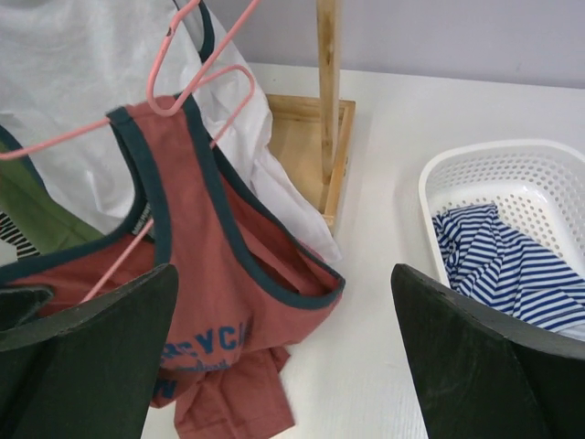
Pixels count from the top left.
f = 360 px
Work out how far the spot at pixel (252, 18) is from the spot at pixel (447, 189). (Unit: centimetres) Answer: 47.0
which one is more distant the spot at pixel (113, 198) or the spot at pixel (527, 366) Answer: spot at pixel (113, 198)
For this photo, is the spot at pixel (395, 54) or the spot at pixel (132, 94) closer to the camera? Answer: spot at pixel (132, 94)
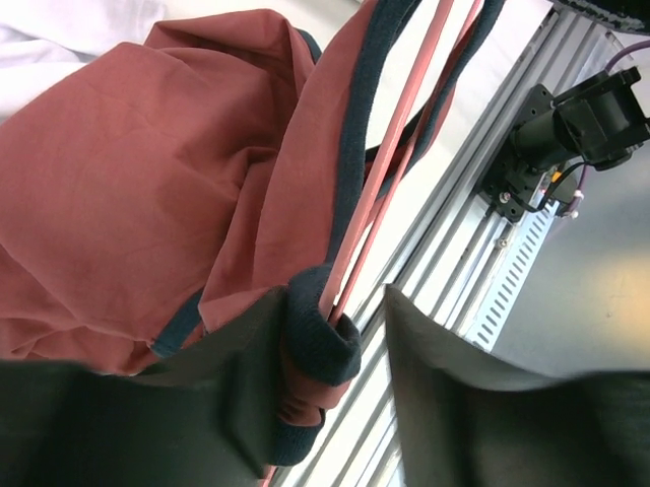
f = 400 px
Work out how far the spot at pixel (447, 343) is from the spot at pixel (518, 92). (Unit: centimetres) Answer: 53.1
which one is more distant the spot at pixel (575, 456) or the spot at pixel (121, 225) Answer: spot at pixel (121, 225)
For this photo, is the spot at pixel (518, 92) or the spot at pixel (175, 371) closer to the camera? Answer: spot at pixel (175, 371)
